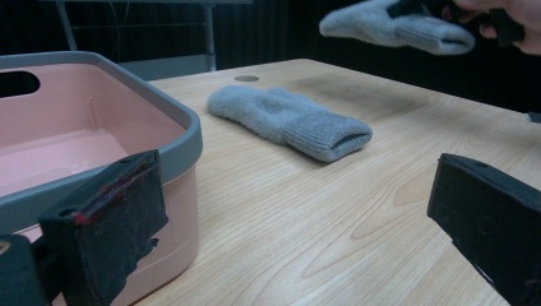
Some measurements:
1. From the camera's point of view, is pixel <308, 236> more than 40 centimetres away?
no
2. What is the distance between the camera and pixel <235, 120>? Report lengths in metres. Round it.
0.37 metres
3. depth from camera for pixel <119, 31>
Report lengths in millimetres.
1567 millimetres
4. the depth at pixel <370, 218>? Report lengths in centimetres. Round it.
21 centimetres
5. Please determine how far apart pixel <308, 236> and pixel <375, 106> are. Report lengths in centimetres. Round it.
31 centimetres
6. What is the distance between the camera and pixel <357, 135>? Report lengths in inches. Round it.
12 inches
